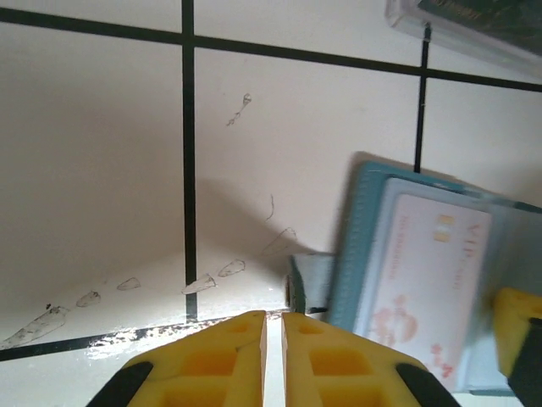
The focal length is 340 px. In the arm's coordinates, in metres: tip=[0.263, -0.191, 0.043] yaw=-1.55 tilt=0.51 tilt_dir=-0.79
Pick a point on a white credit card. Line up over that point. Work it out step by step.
White credit card: pixel (437, 239)
Where the gripper would land: (238, 285)
Error right in the picture ≈ 0.089 m
Error up in the picture ≈ 0.012 m
Picture right, in the arm's axes = (cos(yaw), sin(yaw)) = (cos(-1.55), sin(-1.55)) = (0.021, -1.000)
Picture up, in the arm's axes = (-sin(yaw), cos(yaw)) = (1.000, 0.021)
Move = error right · picture right + error up · picture up = 0.089 · (0.021, -1.000) + 0.012 · (1.000, 0.021) = (0.014, -0.089) m
Goal = tip + move = (0.263, -0.191) + (0.014, -0.089) = (0.277, -0.280) m
Distance to move = √(0.014² + (-0.089)²) = 0.090 m
Already lined up (within 0.02 m)? 0.090 ≥ 0.02, so no
